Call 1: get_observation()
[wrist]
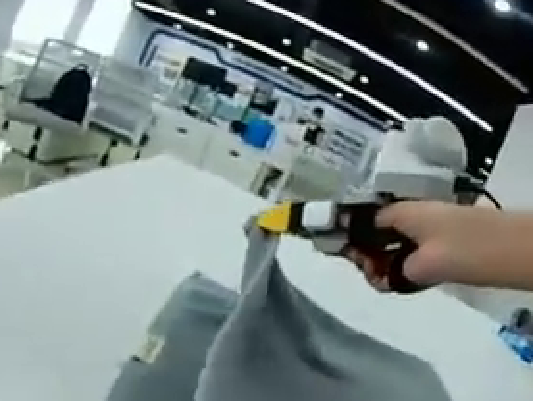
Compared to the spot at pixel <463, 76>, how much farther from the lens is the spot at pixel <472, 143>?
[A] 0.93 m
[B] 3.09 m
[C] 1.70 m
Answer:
A
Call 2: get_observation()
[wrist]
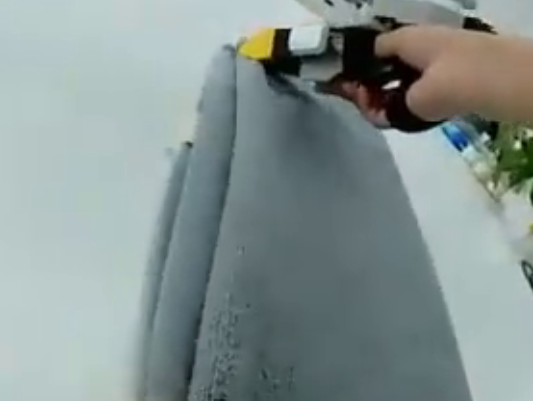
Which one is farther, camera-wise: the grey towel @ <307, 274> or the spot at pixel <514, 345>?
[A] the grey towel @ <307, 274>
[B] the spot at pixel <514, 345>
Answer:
B
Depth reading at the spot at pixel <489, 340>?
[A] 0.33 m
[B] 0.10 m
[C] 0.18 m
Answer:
A
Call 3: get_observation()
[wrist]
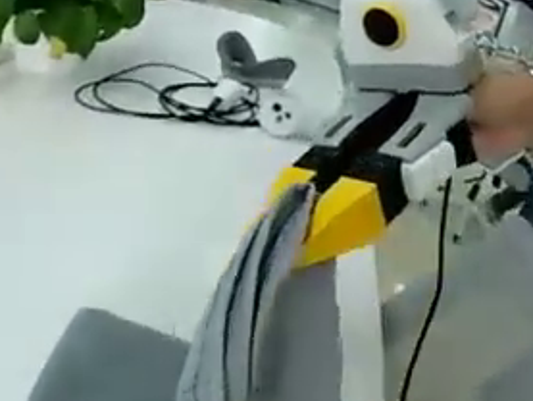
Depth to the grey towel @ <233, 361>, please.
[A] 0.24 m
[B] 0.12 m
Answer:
B
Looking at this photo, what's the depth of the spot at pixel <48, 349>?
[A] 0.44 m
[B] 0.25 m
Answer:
B
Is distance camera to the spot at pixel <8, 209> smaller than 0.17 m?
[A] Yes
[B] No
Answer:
B
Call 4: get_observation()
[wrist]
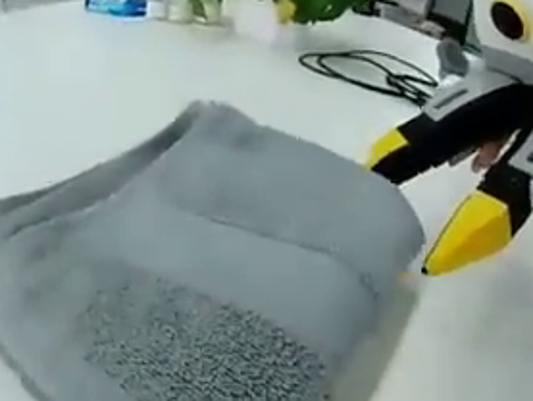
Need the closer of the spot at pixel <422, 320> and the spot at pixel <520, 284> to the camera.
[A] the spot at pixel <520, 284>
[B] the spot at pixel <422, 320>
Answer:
B
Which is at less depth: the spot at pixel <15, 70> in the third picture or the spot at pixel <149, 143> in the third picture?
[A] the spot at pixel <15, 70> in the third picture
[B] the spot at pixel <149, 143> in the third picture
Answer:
B
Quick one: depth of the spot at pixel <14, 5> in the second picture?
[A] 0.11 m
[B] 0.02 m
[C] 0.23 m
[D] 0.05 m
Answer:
C
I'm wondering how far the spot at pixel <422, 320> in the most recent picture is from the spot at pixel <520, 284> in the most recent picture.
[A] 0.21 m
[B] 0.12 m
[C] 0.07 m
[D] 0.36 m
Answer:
B
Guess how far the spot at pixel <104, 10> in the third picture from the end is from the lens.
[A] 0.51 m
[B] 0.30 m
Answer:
B
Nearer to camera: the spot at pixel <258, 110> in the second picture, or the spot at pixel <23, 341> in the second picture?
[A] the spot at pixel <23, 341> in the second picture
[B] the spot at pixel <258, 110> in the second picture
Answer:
A
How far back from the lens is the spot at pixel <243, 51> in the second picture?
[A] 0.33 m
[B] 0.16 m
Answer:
A
